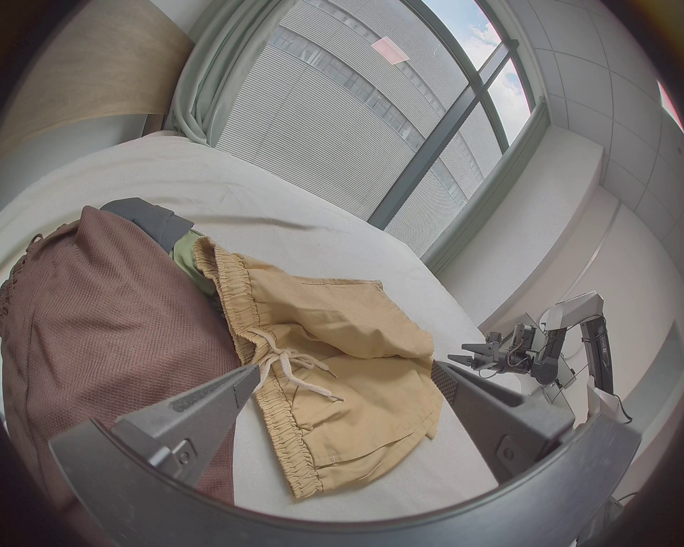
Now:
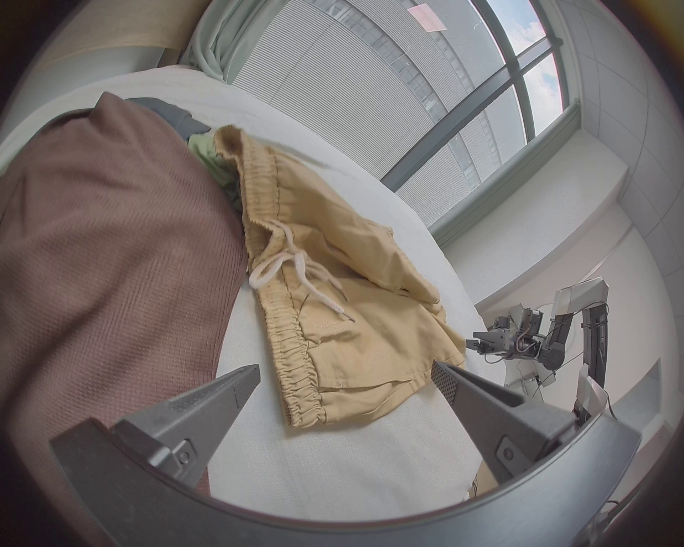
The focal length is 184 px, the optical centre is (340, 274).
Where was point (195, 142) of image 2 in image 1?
[179, 252]
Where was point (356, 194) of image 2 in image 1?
[342, 249]
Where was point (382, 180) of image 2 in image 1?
[371, 217]
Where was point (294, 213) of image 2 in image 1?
[273, 317]
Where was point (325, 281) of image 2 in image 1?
[312, 368]
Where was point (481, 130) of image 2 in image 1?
[458, 149]
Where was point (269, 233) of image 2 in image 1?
[254, 344]
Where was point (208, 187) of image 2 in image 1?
[197, 306]
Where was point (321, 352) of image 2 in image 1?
[314, 436]
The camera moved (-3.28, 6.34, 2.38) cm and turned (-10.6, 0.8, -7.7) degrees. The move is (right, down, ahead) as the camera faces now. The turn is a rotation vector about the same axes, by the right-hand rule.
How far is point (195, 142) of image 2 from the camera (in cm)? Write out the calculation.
Match in image 1: (179, 252)
Lens distortion: too large to triangulate
Depth ≈ 14.6 cm
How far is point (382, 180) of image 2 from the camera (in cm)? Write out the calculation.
Match in image 1: (371, 217)
Lens distortion: too large to triangulate
Depth ≈ 142.1 cm
